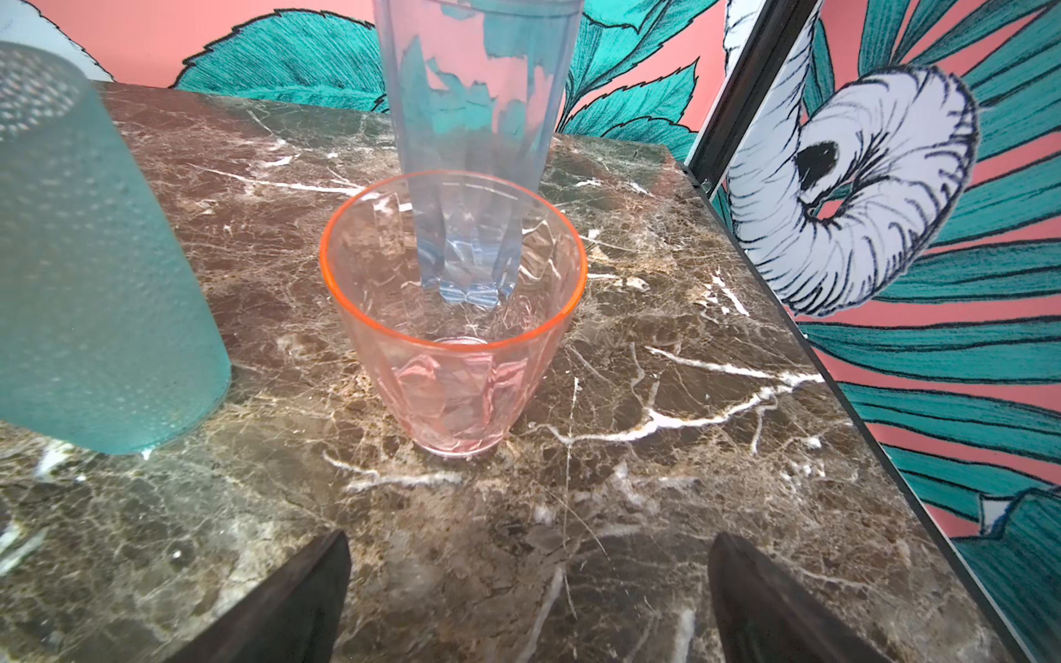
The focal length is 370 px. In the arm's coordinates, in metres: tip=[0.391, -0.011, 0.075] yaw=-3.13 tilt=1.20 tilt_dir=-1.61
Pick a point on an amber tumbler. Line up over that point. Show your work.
Amber tumbler: pixel (455, 360)
Where the gripper would land: (498, 604)
Gap right in the picture ≈ -0.022 m
Gap up in the picture ≈ 0.036 m
Picture right, in the arm's axes = (cos(yaw), sin(yaw)) = (cos(-3.13), sin(-3.13)) = (-1.000, -0.012)
Picture up, in the arm's axes = (-sin(yaw), cos(yaw)) = (0.012, -1.000)
Move = gap right × picture right + gap up × picture up = -0.022 × (-1.000, -0.012) + 0.036 × (0.012, -1.000) = (0.022, -0.036) m
New position = tip + move = (0.391, -0.011) + (0.022, -0.036) = (0.413, -0.047) m
Length of the move = √(0.022² + (-0.036)²) = 0.042 m
Lined up before the move (within 0.02 m)? 0.042 ≥ 0.02, so no
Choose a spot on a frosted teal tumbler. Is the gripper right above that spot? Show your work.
Frosted teal tumbler: pixel (116, 371)
Where the gripper would land: (498, 604)
Gap right in the picture ≈ -0.133 m
Gap up in the picture ≈ 0.051 m
Picture right, in the arm's axes = (cos(yaw), sin(yaw)) = (cos(-3.13), sin(-3.13)) = (-1.000, -0.012)
Picture up, in the arm's axes = (-sin(yaw), cos(yaw)) = (0.012, -1.000)
Move = gap right × picture right + gap up × picture up = -0.133 × (-1.000, -0.012) + 0.051 × (0.012, -1.000) = (0.134, -0.049) m
New position = tip + move = (0.391, -0.011) + (0.134, -0.049) = (0.525, -0.060) m
Length of the move = √(0.134² + (-0.049)²) = 0.143 m
Lined up (within 0.02 m)? 0.143 ≥ 0.02, so no
